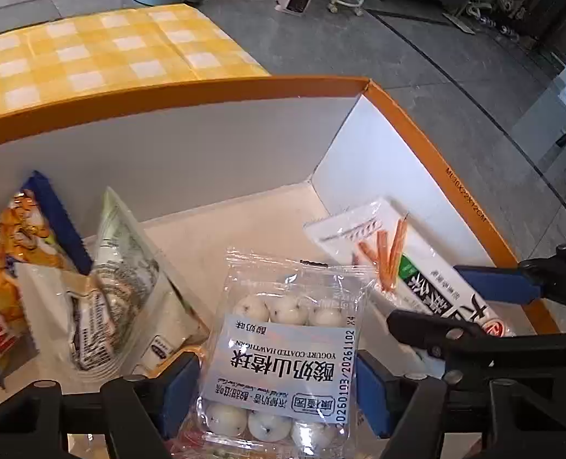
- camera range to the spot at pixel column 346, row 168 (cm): 30.4
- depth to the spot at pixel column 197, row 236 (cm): 26.6
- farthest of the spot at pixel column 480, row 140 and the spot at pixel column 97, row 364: spot at pixel column 480, row 140
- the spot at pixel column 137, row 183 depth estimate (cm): 22.1
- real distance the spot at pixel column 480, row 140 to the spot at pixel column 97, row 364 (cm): 168.7
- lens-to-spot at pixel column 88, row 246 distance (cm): 22.7
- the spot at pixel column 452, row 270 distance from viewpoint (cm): 20.7
